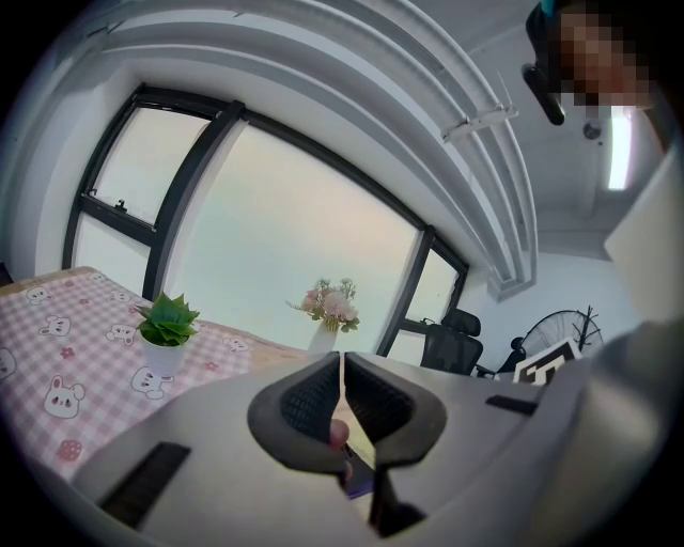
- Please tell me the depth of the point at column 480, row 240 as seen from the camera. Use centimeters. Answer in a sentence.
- From where the picture was taken, the point at column 480, row 240 is about 130.2 centimeters away.
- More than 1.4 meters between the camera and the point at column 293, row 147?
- nope
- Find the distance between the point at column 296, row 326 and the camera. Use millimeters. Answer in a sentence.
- Seen from the camera, the point at column 296, row 326 lies at a depth of 1031 millimeters.
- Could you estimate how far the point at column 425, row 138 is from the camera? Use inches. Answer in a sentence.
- In this image, the depth of the point at column 425, row 138 is roughly 29.4 inches.
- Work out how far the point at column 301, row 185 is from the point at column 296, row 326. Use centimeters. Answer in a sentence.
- From the point at column 301, row 185 to the point at column 296, row 326 it is 92.0 centimeters.
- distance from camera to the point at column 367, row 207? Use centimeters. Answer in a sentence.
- The point at column 367, row 207 appears at a camera distance of 113.5 centimeters.
